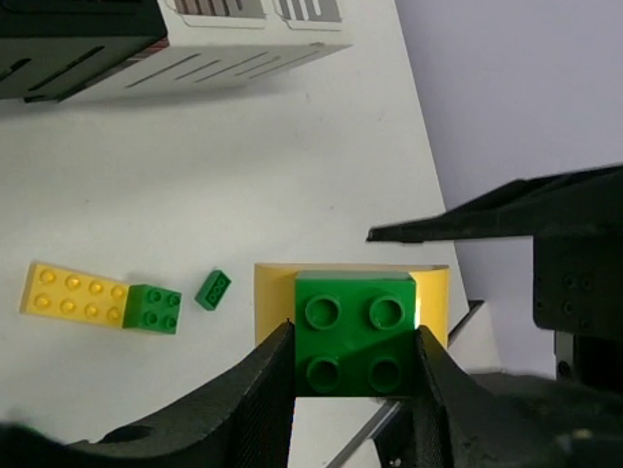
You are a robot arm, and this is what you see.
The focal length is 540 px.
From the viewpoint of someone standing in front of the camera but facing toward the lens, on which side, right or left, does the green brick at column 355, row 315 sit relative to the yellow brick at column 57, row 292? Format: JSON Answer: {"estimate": "left"}
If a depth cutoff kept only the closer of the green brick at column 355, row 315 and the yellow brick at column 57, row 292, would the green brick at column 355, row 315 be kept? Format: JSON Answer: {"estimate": "yes"}
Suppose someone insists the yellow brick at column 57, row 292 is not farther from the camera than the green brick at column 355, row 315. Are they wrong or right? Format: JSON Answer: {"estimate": "wrong"}
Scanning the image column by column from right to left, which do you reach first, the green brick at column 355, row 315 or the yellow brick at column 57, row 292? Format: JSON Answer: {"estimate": "the green brick"}
